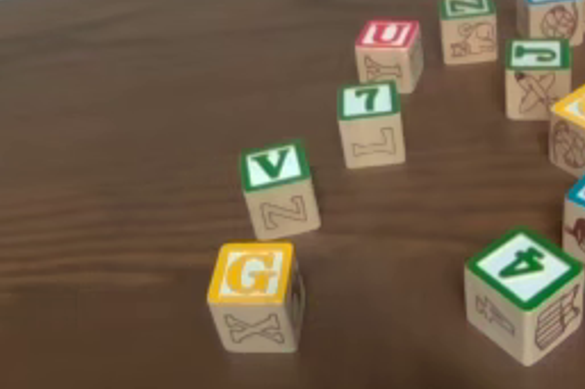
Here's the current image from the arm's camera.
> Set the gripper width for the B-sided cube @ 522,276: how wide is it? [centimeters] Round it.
Around 4 centimeters, I'd say.
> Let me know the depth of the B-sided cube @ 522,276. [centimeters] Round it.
Roughly 26 centimeters from the viewpoint.
